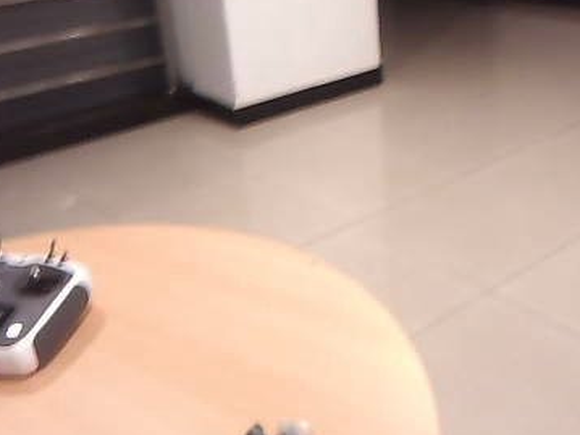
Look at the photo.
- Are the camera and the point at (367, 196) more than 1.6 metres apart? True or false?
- True.
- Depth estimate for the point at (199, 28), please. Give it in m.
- Depth: 3.73 metres.
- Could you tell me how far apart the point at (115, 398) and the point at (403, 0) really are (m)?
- They're about 6.09 metres apart.
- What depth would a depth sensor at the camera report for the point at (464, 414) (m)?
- I'd estimate 1.82 metres.
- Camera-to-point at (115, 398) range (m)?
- Estimated at 0.73 metres.
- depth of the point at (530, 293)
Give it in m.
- That's 2.25 metres.
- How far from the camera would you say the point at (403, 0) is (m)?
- The depth is 6.33 metres.
